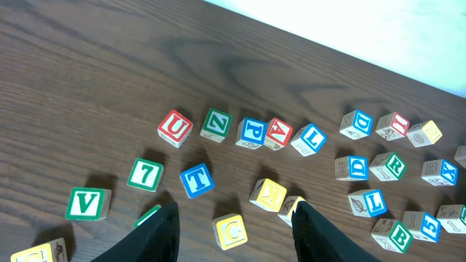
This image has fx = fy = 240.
What move in the plane perpendicular to the gripper's axis makes the tool tip face the small wooden cube located at (x=390, y=233) head-on? Measure in millimeters. A rough figure will do. right 204 mm and down 182 mm
What move in the plane perpendicular to the gripper's axis makes the tool tip face the yellow-faced cube located at (x=228, y=225) head-on? Measure in millimeters. A rough figure will do. left 6 mm and down 133 mm
For alignment with the yellow block located at (x=431, y=130), what lateral step should the arm take? Measure in millimeters. A rough figure will do. right 313 mm
Which direction and how far sideways to align the fingertips with the green-lettered block located at (x=144, y=178)? Measure in millimeters. A rough figure will do. left 95 mm
What distance along the pointing axis separates the jaws from the yellow block located at (x=431, y=130)? Measure in millimeters. A rough figure will do. 265 mm
Along the approach direction, how far must the gripper still advance to reach the yellow-faced cube located at (x=228, y=225)? Measure in millimeters. A rough figure will do. 116 mm
